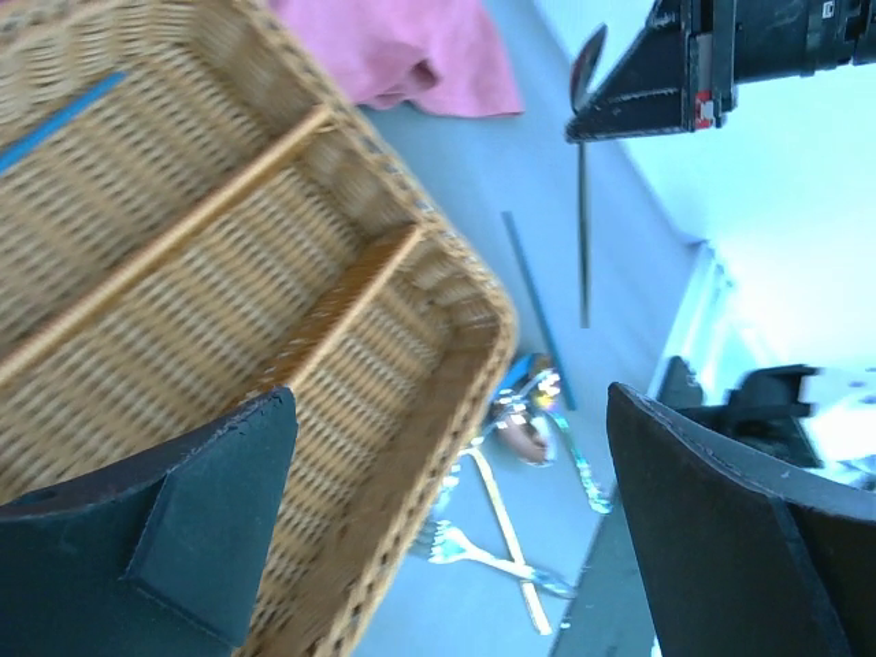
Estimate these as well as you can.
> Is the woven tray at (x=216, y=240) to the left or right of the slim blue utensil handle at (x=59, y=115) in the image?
right
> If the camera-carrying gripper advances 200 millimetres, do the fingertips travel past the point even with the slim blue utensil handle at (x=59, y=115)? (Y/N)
Y
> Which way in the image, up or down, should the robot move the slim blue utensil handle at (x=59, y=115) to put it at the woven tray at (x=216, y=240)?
down
